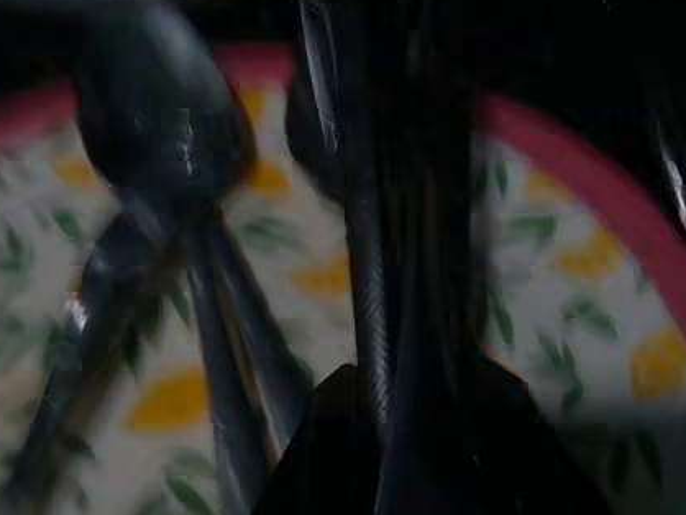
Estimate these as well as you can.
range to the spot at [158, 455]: 13 centimetres
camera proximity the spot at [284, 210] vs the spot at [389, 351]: the spot at [389, 351]
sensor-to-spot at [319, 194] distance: 17 centimetres
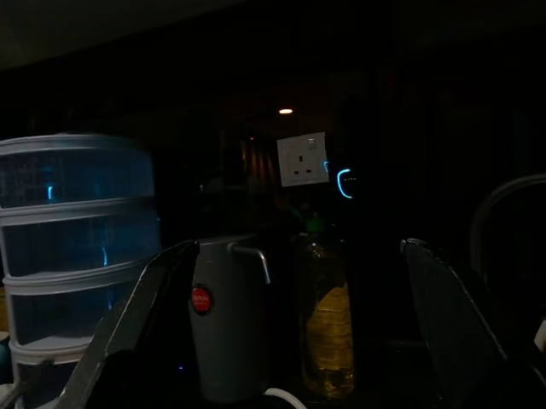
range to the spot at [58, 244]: 54 centimetres
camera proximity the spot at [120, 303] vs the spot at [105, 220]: the spot at [120, 303]
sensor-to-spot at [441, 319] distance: 8 centimetres
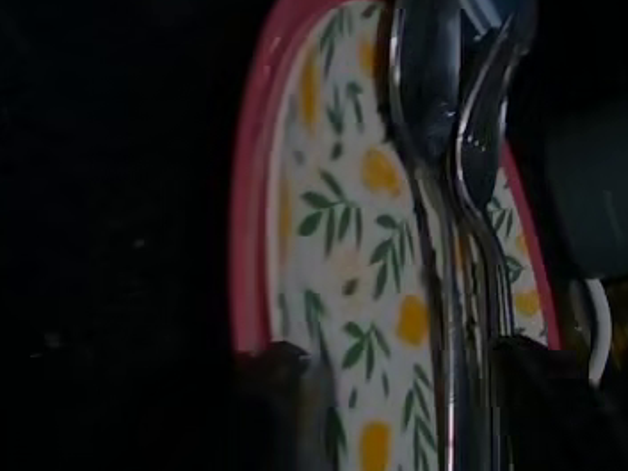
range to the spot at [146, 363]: 10 centimetres
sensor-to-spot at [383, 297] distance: 18 centimetres
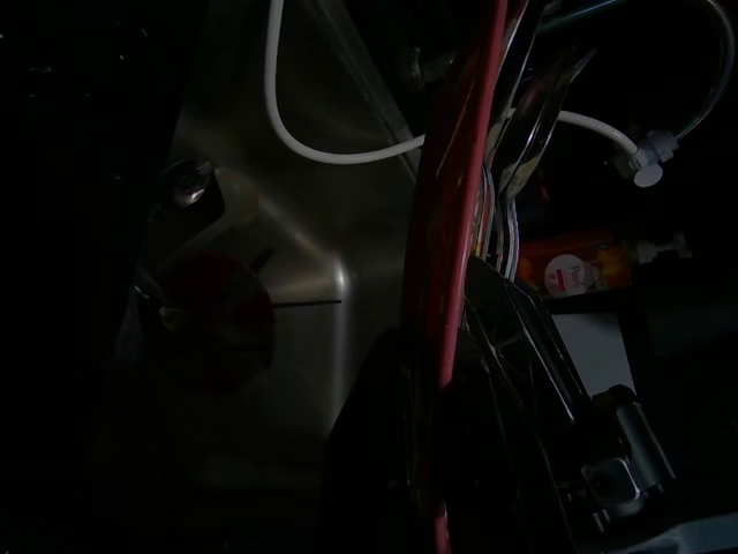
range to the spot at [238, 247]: 52 centimetres
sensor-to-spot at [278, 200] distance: 55 centimetres
